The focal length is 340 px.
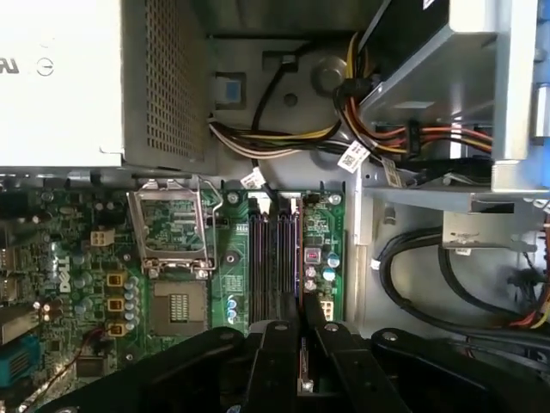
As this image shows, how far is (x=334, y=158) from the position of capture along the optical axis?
0.25 m

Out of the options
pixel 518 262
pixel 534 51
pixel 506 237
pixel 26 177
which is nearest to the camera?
pixel 534 51

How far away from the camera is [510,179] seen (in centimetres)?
9.5

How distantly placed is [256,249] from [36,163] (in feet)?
0.51

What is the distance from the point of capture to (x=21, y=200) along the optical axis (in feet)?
0.75

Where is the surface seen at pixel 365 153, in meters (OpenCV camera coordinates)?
(0.056, -0.035, 0.211)

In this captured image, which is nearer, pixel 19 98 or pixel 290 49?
pixel 19 98

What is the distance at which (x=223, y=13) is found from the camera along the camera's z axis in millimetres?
207

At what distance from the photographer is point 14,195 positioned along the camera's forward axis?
0.739ft

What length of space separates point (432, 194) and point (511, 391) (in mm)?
70

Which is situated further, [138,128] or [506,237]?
[506,237]

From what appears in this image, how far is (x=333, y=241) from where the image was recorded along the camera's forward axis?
241 millimetres

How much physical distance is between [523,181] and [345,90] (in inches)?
4.19

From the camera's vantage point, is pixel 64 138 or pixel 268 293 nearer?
pixel 64 138

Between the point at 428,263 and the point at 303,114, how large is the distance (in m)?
0.15

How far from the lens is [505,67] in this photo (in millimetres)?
90

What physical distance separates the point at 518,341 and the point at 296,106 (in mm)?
223

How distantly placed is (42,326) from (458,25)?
301mm

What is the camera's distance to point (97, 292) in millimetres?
243

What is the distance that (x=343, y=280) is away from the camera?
0.25 metres

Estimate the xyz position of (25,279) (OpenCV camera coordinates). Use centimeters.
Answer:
(-18.1, 5.0, 24.3)

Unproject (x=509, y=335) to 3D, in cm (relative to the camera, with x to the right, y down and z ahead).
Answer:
(16.2, 8.6, 23.2)

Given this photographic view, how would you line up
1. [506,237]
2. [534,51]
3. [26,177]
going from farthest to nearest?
[26,177], [506,237], [534,51]
